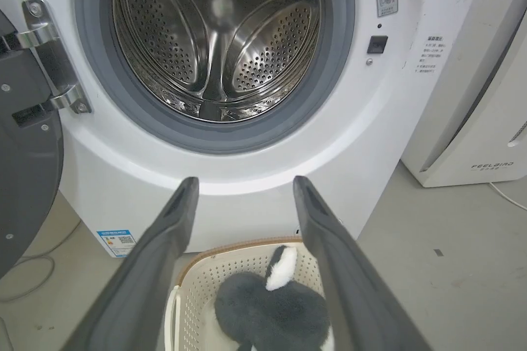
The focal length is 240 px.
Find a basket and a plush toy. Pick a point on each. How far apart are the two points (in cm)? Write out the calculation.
Basket: pixel (192, 334), depth: about 42.7 cm
Plush toy: pixel (271, 310), depth: about 41.4 cm
Difference across the image: about 15.0 cm
Depth difference = 42.7 - 41.4 = 1.3 cm
Distance = sqrt(difference across the image^2 + depth difference^2) = sqrt(15.0^2 + 1.3^2) = 15.1 cm
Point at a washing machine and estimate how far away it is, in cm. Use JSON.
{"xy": [112, 96], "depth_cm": 33.5}
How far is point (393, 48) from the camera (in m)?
0.317
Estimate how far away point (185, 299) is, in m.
0.426
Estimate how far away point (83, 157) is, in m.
0.377
